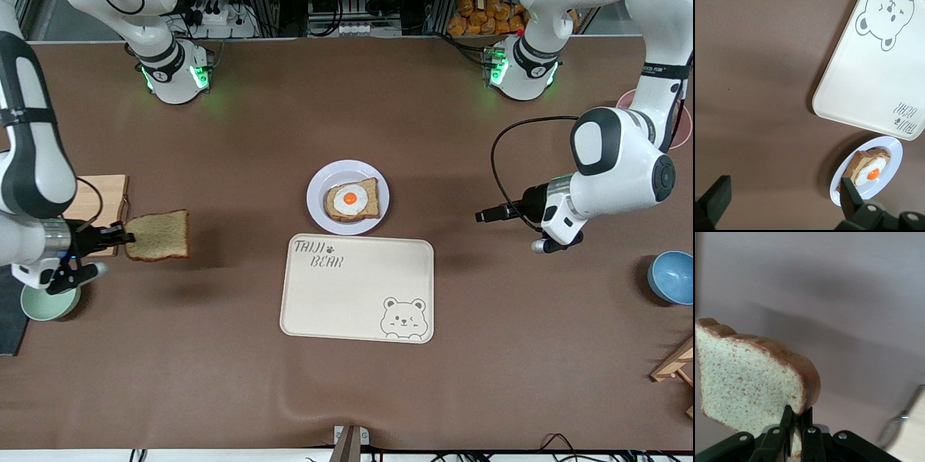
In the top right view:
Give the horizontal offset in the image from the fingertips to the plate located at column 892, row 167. Right: 0.263 metres
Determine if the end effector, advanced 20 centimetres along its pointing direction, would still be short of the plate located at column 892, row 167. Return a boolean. True
